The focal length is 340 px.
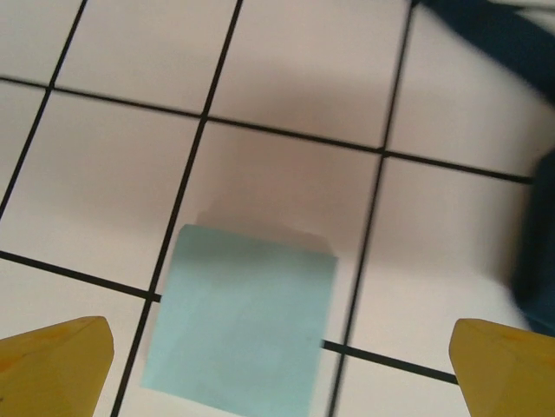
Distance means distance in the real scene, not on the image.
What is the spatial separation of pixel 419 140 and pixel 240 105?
0.10 meters

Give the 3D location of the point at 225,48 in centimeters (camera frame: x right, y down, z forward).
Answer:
(-3.0, -9.5, 20.1)

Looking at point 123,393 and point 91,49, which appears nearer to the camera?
point 123,393

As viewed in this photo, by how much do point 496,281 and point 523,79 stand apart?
108 millimetres

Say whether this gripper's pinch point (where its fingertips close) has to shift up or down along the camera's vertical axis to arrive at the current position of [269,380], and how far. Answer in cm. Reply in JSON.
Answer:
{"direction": "down", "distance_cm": 4.6}

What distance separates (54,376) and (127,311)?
0.11 meters

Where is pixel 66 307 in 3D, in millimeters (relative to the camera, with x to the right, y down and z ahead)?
(-110, 50, 178)

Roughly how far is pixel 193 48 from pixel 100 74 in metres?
0.06

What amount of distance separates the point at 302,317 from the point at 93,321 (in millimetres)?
102

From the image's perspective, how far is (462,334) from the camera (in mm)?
90

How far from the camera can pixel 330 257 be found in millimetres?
170

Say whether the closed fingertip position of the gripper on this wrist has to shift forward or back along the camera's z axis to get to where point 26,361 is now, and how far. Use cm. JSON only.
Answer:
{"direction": "back", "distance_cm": 2.7}

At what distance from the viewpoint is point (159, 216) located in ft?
0.60

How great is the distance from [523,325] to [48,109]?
0.28 m

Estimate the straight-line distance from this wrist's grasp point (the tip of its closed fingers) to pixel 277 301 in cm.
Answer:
7.6

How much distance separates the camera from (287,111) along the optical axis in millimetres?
189

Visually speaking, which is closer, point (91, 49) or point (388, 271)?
point (388, 271)

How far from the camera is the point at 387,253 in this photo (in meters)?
0.17

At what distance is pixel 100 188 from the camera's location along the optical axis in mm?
190

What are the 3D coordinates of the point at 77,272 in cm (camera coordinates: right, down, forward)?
(-10.6, 3.3, 18.1)

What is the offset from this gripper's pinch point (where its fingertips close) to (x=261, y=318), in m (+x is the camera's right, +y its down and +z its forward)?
(-0.008, 0.018, 0.074)

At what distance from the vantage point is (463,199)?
171mm

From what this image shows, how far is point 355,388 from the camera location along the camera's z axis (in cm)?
15.7

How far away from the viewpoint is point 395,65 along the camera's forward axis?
18.8 centimetres

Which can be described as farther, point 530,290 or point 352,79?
point 352,79
